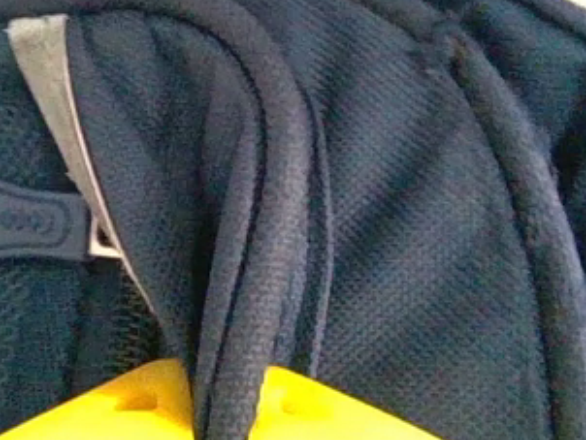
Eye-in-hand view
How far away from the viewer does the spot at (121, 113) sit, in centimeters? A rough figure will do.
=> Approximately 11 cm.
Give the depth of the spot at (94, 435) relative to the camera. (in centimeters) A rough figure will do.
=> Approximately 7 cm.
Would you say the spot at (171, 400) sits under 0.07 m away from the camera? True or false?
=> False.
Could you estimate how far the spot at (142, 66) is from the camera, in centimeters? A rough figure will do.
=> Approximately 11 cm.
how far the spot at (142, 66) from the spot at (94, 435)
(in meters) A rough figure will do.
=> Approximately 0.06 m.
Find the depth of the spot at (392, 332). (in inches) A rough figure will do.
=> Approximately 4 in.
